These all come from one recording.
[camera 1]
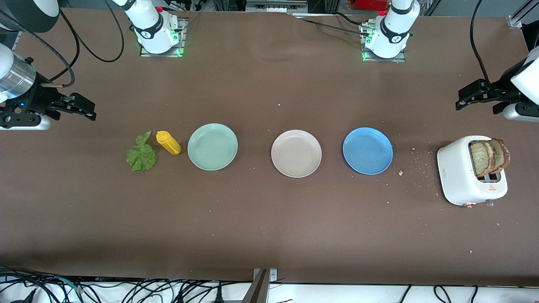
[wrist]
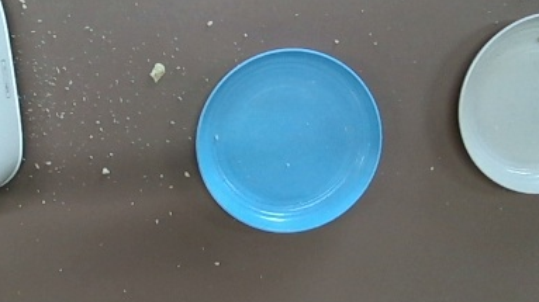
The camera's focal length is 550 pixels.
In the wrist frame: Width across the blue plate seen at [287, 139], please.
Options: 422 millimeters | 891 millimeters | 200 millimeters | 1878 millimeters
200 millimeters
